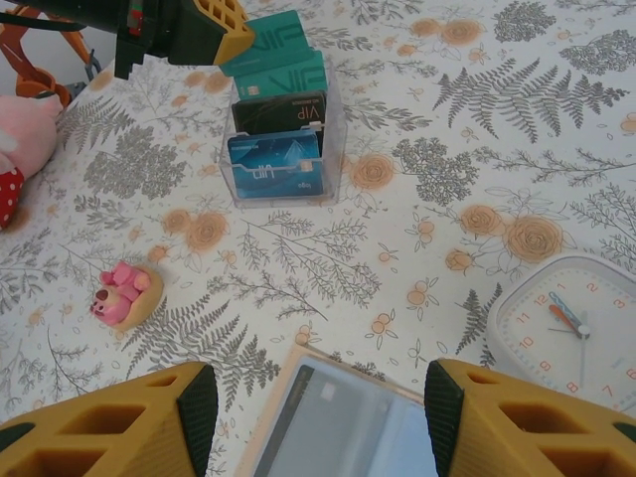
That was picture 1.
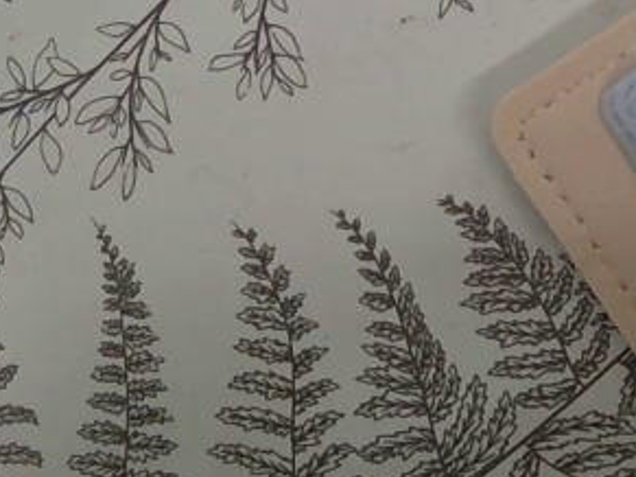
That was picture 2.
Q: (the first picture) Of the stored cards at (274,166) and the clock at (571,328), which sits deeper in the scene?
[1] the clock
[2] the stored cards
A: 2
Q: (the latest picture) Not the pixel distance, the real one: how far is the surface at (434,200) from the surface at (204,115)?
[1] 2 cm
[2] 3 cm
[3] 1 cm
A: 2
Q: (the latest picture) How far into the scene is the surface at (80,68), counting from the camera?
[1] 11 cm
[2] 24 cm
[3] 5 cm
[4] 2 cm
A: 1
